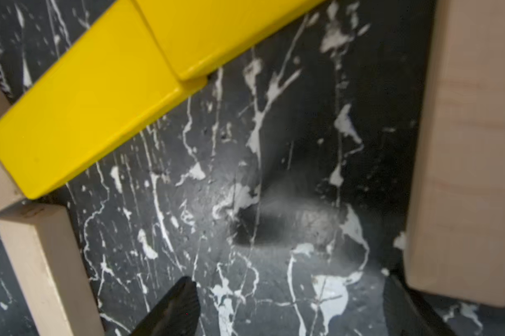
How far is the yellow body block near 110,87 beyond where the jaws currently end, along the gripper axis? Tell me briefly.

Roughly 0.014 m ahead of the tips.

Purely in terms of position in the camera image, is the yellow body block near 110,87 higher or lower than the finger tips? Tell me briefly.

The yellow body block near 110,87 is higher in the camera image.

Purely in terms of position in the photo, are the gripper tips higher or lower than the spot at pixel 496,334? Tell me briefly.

In the photo, the gripper tips appear higher than the spot at pixel 496,334.

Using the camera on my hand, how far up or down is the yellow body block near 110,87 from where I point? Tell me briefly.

Just 0.063 m up.

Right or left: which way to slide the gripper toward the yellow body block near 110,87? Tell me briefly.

My answer: left.

